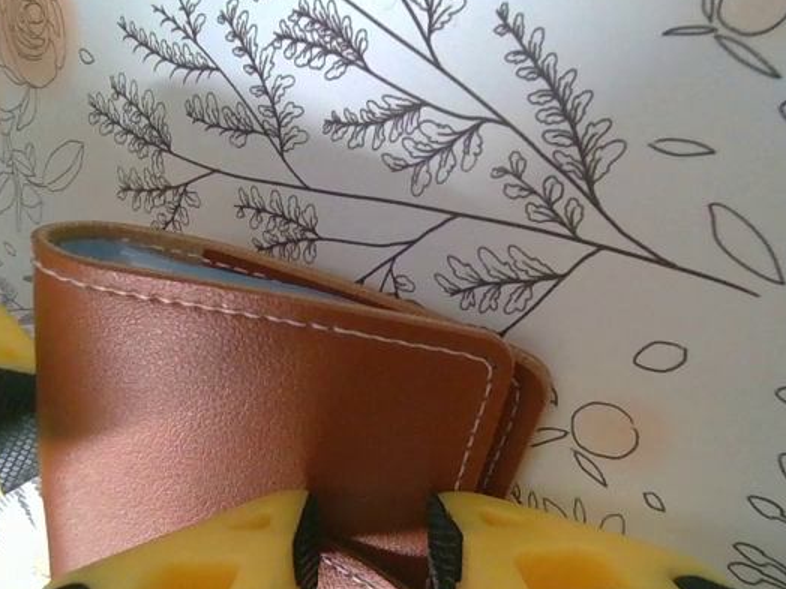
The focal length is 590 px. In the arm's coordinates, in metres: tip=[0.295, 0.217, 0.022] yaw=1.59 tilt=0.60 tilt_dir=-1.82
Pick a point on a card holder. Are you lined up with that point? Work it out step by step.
Card holder: at (213, 375)
Spot straight below the gripper: (377, 514)
Gap right in the image ≈ -0.020 m
Gap up in the image ≈ 0.024 m
Image right, in the arm's axes = (cos(yaw), sin(yaw)) = (cos(1.59), sin(1.59)) = (-0.019, 1.000)
Image up, in the arm's axes = (-sin(yaw), cos(yaw)) = (-1.000, -0.019)
Move = gap right × image right + gap up × image up = -0.020 × (-0.019, 1.000) + 0.024 × (-1.000, -0.019) = (-0.024, -0.020) m
Goal = tip + move = (0.295, 0.217) + (-0.024, -0.020) = (0.271, 0.197) m
Length of the move = √((-0.024)² + (-0.020)²) = 0.031 m
Lined up (within 0.02 m)? 0.031 ≥ 0.02, so no
